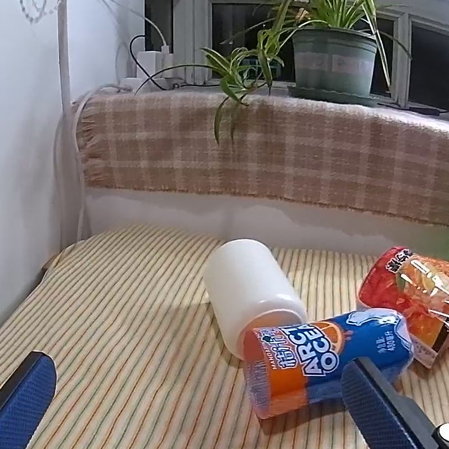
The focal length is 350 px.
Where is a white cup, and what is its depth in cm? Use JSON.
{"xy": [251, 292], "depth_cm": 26.4}
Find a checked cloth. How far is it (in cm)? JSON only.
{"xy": [307, 157], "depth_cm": 40.6}
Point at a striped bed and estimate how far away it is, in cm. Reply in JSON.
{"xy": [138, 411], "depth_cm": 23.7}
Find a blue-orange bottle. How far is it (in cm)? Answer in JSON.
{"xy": [324, 360], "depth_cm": 20.8}
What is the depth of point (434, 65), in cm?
83.1
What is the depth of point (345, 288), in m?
0.371
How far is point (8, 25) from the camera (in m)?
0.295
